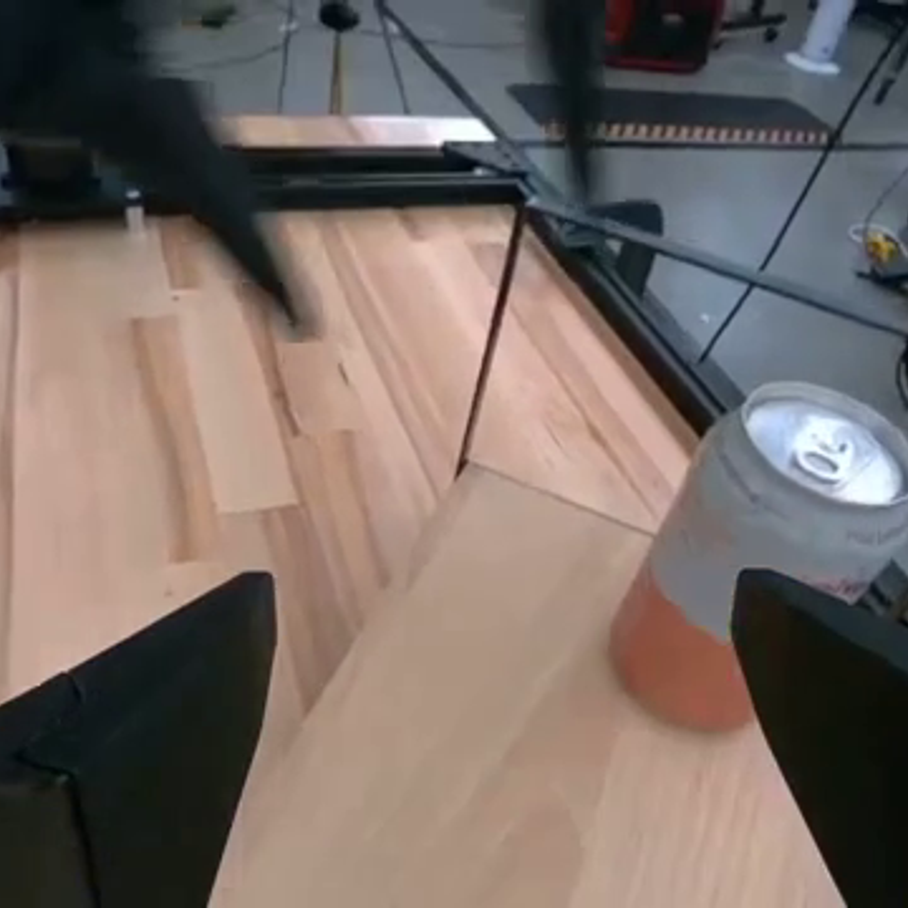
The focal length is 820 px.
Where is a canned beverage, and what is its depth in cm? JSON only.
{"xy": [793, 505], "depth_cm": 24.3}
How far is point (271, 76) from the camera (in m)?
3.061
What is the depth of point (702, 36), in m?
3.826
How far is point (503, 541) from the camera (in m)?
0.366
